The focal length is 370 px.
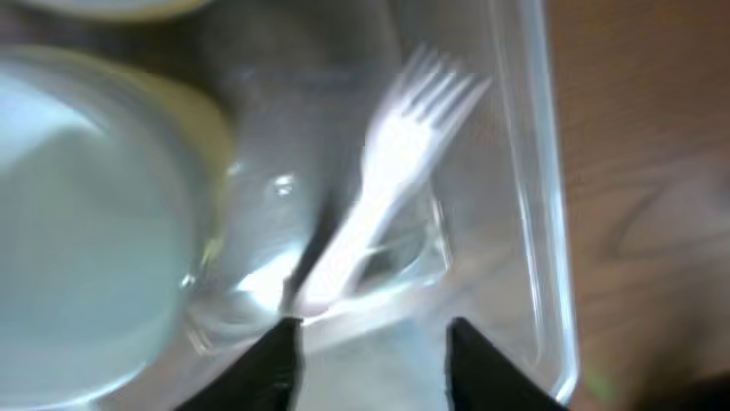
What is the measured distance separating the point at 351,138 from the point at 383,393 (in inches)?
6.97

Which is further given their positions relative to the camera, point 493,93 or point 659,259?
point 659,259

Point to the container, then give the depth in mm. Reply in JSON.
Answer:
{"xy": [536, 206], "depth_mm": 232}

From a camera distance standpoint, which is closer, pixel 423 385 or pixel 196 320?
pixel 196 320

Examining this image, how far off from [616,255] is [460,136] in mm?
148

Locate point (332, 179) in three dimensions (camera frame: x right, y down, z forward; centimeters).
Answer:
(-1.9, -1.4, 20.3)

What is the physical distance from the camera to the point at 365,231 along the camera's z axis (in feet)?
0.709

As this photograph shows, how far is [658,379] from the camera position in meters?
0.302

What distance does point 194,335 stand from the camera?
0.219m

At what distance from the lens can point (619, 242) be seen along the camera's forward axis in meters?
0.253

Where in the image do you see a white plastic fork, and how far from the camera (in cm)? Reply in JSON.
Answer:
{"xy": [388, 182], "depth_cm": 20.9}

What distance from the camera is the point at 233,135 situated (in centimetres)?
18.6

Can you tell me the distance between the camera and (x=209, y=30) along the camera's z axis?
17.1cm

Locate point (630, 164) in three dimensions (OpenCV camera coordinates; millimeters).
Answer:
(168, -26, 235)

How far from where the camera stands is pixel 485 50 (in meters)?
0.197

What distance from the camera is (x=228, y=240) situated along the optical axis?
0.667ft

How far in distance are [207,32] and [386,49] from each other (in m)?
0.086

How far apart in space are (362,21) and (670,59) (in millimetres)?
185

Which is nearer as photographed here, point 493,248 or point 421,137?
point 421,137
